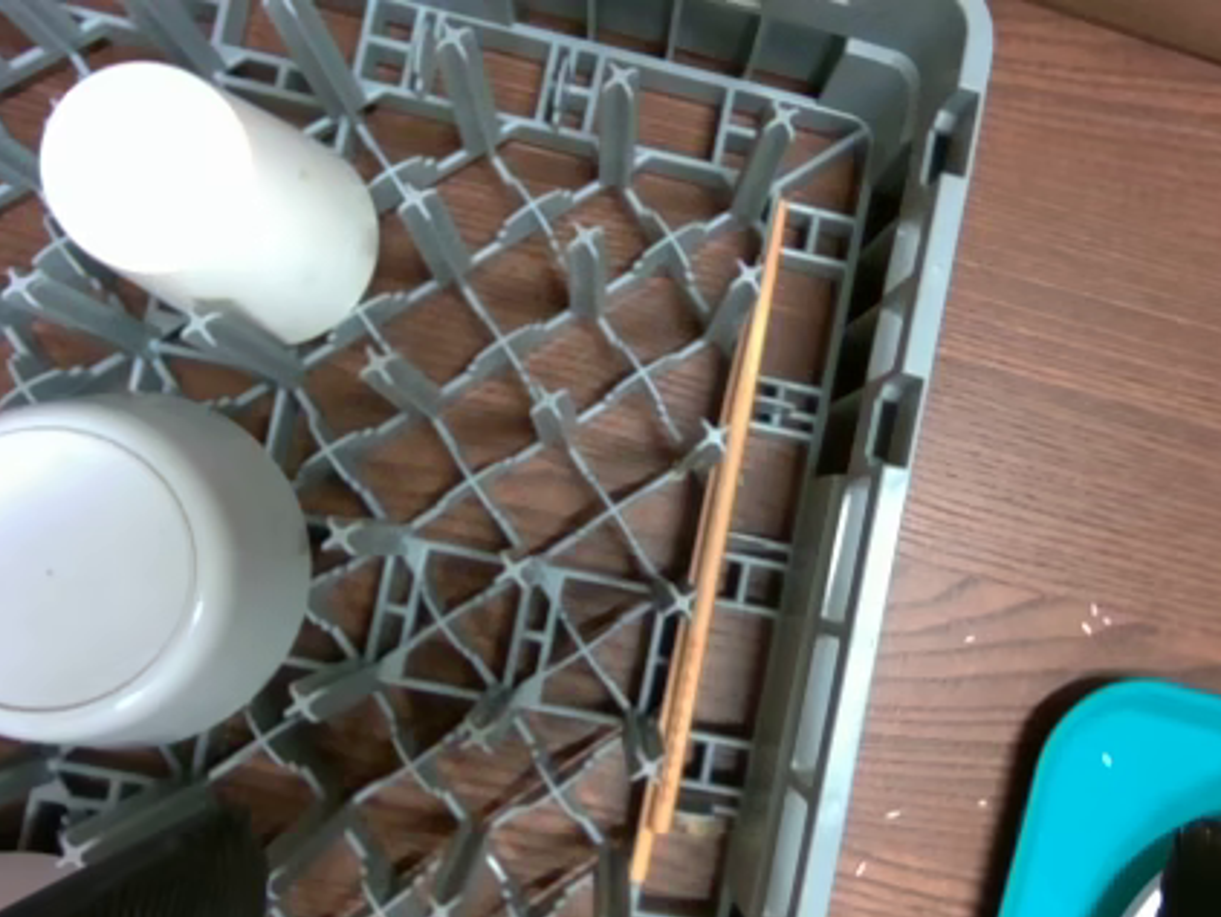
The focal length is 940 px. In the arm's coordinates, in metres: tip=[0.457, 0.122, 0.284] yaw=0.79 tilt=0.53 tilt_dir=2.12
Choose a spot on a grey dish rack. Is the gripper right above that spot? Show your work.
Grey dish rack: pixel (834, 85)
Spot straight below the gripper: (616, 650)
Error right in the picture ≈ 0.079 m
Error up in the picture ≈ 0.218 m
Picture right, in the arm's axes = (cos(yaw), sin(yaw)) = (cos(0.79), sin(0.79)) = (0.704, 0.710)
Picture up, in the arm's axes = (-sin(yaw), cos(yaw)) = (-0.710, 0.704)
Move = error right × picture right + error up × picture up = 0.079 × (0.704, 0.710) + 0.218 × (-0.710, 0.704) = (-0.099, 0.210) m
New position = tip + move = (0.457, 0.122) + (-0.099, 0.210) = (0.358, 0.332) m
Length of the move = √((-0.099)² + 0.210²) = 0.232 m
Lined up (within 0.02 m)? 0.232 ≥ 0.02, so no
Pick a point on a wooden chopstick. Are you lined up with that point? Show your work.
Wooden chopstick: pixel (736, 409)
Spot straight below the gripper: (616, 650)
Error right in the picture ≈ 0.039 m
Error up in the picture ≈ 0.087 m
Picture right, in the arm's axes = (cos(yaw), sin(yaw)) = (cos(0.79), sin(0.79)) = (0.704, 0.710)
Picture up, in the arm's axes = (-sin(yaw), cos(yaw)) = (-0.710, 0.704)
Move = error right × picture right + error up × picture up = 0.039 × (0.704, 0.710) + 0.087 × (-0.710, 0.704) = (-0.034, 0.089) m
New position = tip + move = (0.457, 0.122) + (-0.034, 0.089) = (0.423, 0.211) m
Length of the move = √((-0.034)² + 0.089²) = 0.095 m
Lined up (within 0.02 m)? 0.095 ≥ 0.02, so no
